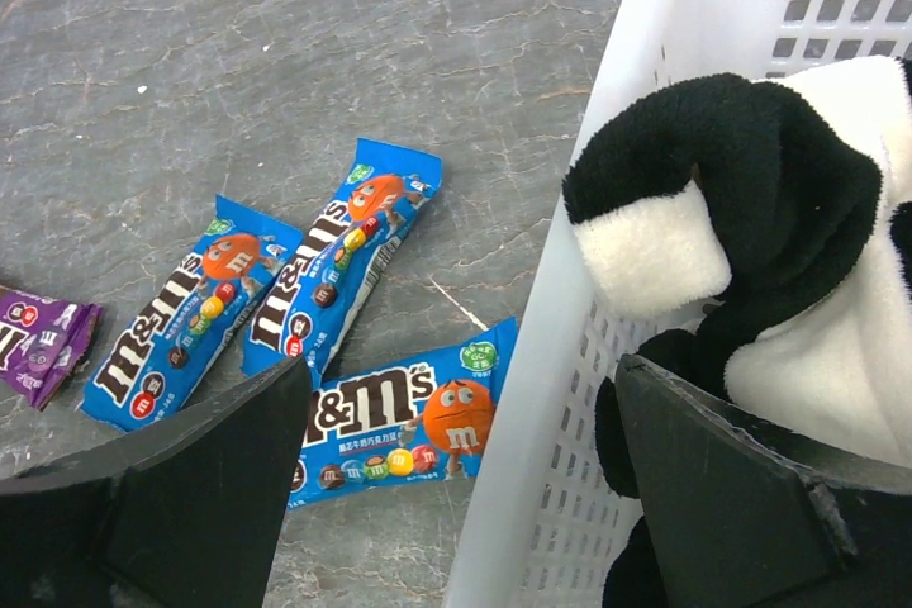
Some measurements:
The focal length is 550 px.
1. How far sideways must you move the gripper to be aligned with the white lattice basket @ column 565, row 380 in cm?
Right: 2.7cm
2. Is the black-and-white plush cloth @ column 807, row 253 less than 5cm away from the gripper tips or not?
No
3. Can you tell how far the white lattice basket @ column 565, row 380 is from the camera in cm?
14.2cm
